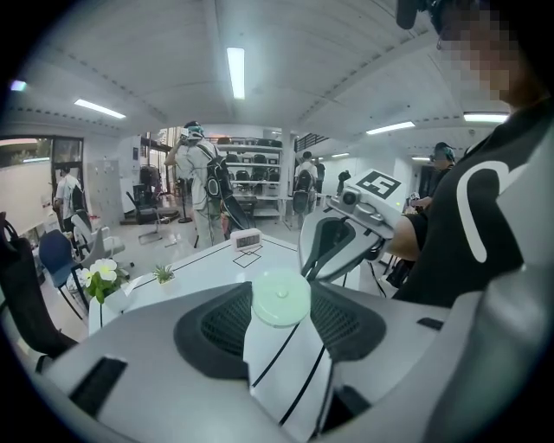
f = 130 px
- What's the spatial distance between pixel [261, 293] and pixel [256, 123]?
A: 7 ft
B: 54 ft
C: 14 ft
D: 28 ft
- C: 14 ft
- Work out how far pixel [286, 207] is from pixel [344, 292].
A: 14 ft
B: 49 ft
C: 93 ft
D: 26 ft
- A: 14 ft
- distance from camera to pixel [288, 138]?
A: 6 ft
B: 3 ft
C: 2 ft
D: 11 ft
- D: 11 ft
- Between pixel [351, 327] and pixel [261, 293], what's closest to the camera?
A: pixel [261, 293]
B: pixel [351, 327]
- B: pixel [351, 327]
- What's the camera depth reading for pixel [256, 176]?
A: 5 ft
B: 22 ft
C: 11 ft
- C: 11 ft
